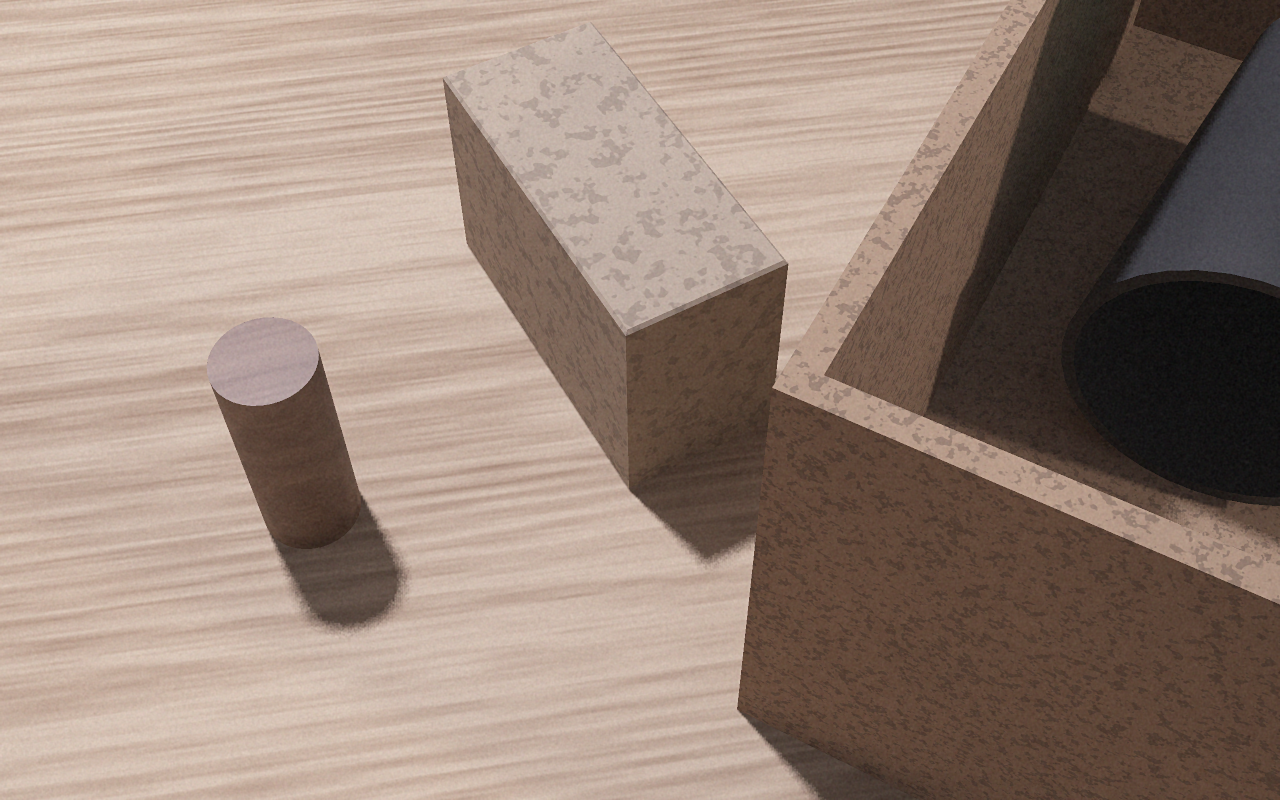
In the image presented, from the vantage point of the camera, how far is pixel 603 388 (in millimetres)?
354

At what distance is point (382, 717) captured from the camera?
33.7 centimetres

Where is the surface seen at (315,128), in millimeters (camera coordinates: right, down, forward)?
(-94, -78, 444)

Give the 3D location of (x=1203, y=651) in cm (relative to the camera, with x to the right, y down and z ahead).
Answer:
(8.6, 3.8, 23.5)

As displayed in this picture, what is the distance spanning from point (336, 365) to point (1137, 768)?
21.9cm

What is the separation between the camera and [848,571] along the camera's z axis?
10.65 inches

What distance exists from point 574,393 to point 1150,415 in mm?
140

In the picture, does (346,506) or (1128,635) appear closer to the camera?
(1128,635)

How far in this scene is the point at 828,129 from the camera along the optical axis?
44.2 centimetres

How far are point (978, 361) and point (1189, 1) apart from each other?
14.2 centimetres

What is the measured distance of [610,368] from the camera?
0.34m

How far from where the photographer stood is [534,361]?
0.39 meters

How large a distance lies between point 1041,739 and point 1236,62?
10.15 inches

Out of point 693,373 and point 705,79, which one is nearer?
point 693,373

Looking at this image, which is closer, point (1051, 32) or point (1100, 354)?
point (1051, 32)

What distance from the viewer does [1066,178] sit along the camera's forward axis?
0.43 m

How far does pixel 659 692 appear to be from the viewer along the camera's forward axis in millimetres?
340
